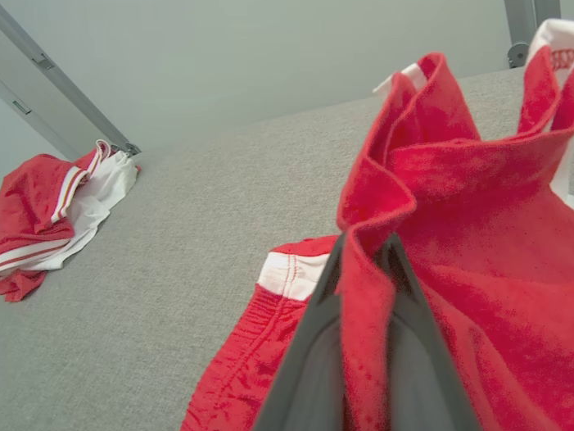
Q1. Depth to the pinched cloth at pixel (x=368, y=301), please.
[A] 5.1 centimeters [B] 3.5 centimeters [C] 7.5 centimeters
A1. C

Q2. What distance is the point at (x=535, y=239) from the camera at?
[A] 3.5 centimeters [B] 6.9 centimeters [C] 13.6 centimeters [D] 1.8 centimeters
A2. C

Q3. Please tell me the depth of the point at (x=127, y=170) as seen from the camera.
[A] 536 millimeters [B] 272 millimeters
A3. A

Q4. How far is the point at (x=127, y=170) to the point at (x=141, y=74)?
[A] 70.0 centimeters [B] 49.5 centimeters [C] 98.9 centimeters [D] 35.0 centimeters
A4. B

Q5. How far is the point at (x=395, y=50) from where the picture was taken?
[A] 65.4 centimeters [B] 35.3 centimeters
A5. A

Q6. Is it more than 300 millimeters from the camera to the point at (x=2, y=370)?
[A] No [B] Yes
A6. B

